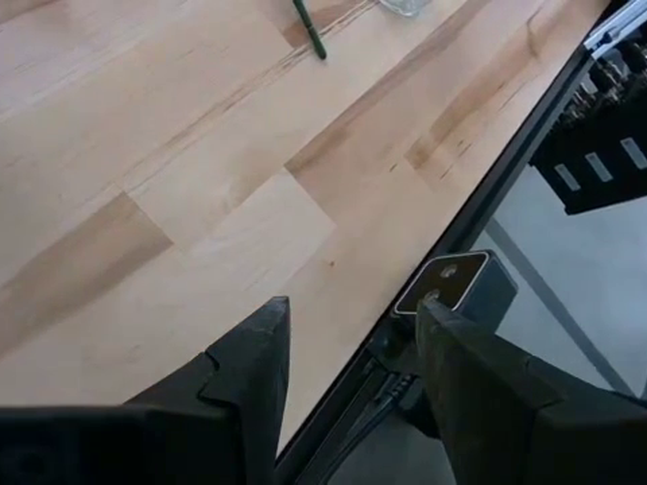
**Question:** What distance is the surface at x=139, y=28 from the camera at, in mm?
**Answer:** Approximately 208 mm.

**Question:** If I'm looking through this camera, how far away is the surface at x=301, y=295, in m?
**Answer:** Around 0.219 m.

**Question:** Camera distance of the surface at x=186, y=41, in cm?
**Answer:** I'd say 21.8 cm.

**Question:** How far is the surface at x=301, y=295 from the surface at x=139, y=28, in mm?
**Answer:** Roughly 151 mm.

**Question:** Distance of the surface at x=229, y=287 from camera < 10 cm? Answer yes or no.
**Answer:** no

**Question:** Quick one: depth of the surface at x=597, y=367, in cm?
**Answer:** The depth is 160.0 cm.

